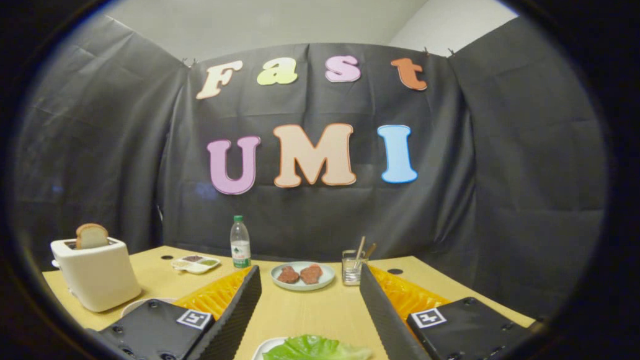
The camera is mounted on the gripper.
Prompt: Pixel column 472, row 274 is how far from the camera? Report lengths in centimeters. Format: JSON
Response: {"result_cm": 73.8}

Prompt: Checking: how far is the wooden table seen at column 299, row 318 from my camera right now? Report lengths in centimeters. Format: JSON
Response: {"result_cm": 37.4}

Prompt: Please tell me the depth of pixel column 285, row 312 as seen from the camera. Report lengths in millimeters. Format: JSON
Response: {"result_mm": 397}

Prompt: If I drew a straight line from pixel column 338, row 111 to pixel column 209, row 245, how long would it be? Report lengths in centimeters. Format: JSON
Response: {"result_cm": 108.4}

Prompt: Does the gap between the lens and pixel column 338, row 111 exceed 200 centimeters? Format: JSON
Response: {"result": false}

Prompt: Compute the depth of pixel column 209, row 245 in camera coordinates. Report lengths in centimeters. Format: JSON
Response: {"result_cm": 93.9}

